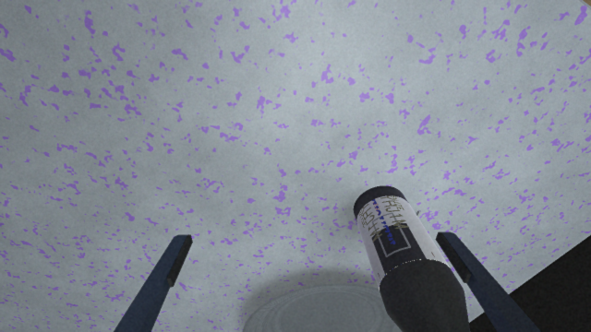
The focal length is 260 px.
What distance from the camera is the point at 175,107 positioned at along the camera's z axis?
191 millimetres

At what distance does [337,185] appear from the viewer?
0.231 m

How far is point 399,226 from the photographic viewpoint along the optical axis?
0.618 ft

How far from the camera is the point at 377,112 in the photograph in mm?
198

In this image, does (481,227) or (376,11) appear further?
(481,227)

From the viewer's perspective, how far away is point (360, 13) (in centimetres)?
16.4

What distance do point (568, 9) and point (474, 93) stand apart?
68mm

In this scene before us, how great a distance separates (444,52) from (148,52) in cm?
19.8

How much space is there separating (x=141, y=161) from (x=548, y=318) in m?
0.729

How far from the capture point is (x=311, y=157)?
0.215m

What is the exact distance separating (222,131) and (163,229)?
0.401 ft

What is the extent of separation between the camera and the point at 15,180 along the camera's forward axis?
0.219 m

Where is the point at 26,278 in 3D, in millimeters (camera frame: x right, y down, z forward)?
(-290, 122, 282)

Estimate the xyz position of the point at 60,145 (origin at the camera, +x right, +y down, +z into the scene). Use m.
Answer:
(-0.183, -0.016, 0.204)

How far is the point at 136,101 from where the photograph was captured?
188 mm

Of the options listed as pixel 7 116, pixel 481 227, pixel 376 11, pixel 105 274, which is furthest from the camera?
pixel 105 274

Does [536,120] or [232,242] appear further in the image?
[232,242]

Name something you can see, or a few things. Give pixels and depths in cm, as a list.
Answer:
- bottle [408, 265]: 16.2 cm
